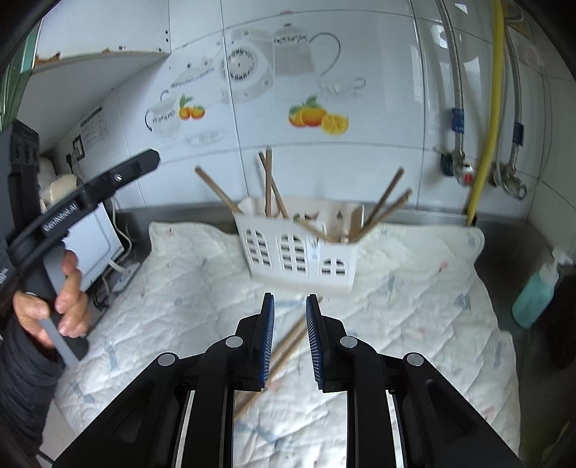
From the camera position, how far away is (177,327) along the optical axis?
328 millimetres

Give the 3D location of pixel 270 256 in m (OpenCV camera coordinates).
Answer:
(-0.026, 0.018, 0.355)

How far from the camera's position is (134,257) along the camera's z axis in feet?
1.782

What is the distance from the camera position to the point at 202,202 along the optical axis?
47.3 cm

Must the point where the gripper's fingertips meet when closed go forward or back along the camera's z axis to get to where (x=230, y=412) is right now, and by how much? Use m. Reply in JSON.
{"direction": "back", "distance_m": 0.080}

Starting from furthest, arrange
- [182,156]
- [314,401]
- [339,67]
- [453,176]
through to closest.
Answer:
[182,156], [453,176], [339,67], [314,401]

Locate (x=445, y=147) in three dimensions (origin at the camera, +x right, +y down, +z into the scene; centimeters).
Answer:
(27.4, -16.8, 28.2)

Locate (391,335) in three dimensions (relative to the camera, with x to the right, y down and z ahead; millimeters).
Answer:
(153, 132, 279)

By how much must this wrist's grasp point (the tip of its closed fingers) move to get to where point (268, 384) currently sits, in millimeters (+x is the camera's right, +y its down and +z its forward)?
(-25, 143, 115)

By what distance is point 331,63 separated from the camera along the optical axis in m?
0.257

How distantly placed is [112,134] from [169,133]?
0.231 m

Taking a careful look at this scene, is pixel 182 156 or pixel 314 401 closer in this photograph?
pixel 314 401

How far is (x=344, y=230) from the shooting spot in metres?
0.347

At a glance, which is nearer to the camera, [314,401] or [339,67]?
[314,401]

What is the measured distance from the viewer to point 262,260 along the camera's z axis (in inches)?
14.56

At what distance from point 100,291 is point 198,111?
1.645 feet

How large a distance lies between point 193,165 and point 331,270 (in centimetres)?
35.1

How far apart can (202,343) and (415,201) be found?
44.0cm

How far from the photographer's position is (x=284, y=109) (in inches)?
12.69

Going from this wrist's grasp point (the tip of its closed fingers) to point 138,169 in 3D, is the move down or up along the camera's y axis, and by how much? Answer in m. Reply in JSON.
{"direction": "up", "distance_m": 0.095}

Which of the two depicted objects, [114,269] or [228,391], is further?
[114,269]

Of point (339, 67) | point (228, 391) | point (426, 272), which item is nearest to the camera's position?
point (228, 391)

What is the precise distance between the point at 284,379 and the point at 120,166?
0.290 metres

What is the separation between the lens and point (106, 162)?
1.523ft

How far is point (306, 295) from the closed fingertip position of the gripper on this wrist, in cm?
24.7

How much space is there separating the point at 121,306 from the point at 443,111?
28.43 inches

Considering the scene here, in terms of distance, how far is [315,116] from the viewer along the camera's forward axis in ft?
1.046
